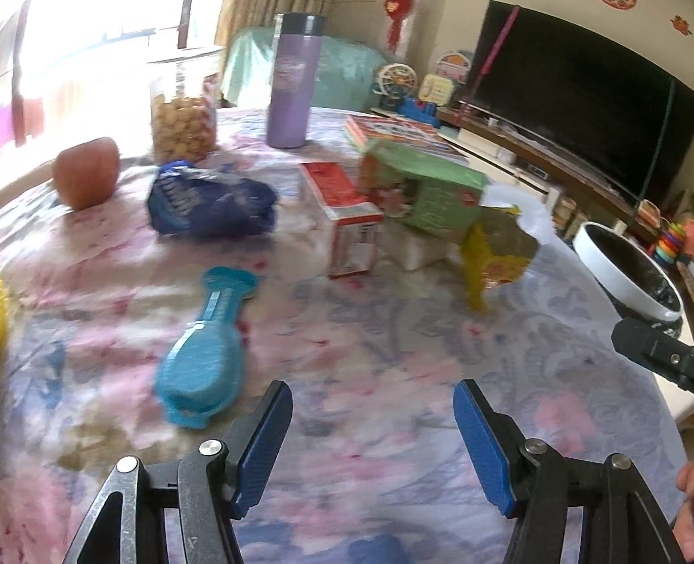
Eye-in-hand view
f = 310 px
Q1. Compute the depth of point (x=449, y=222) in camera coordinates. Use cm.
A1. 21.7

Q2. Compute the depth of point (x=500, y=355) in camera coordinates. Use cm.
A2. 20.0

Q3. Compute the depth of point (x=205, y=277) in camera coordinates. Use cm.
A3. 20.8

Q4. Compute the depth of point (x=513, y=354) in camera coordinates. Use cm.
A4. 20.3

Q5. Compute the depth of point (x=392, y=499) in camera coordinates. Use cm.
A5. 12.3

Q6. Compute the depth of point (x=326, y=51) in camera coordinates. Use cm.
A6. 146.2

